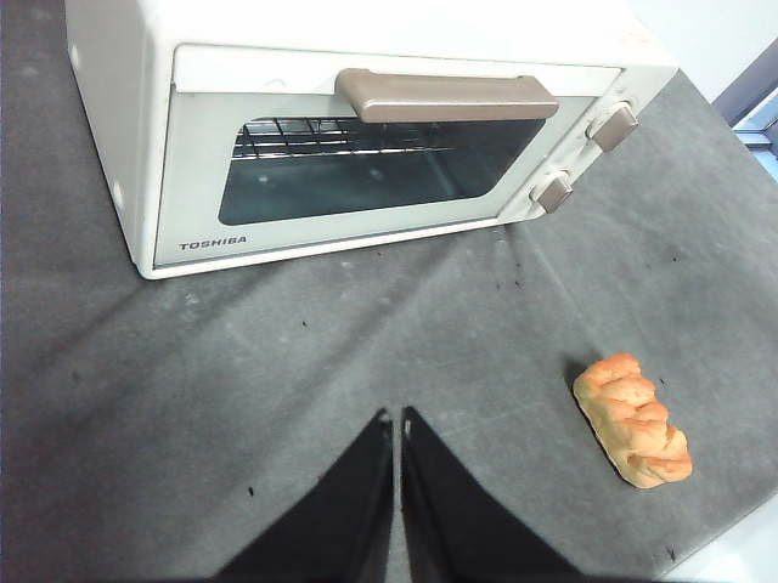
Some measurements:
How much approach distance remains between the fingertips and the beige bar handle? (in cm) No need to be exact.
Something like 18cm.
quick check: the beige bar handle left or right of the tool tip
Right.
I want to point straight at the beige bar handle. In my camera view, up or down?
The gripper should go up.
